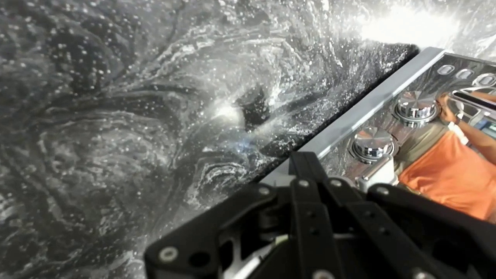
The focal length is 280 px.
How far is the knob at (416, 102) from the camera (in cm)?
23.9
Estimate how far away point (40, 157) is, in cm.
14.4
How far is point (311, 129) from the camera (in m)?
0.260
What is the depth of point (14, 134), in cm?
13.4
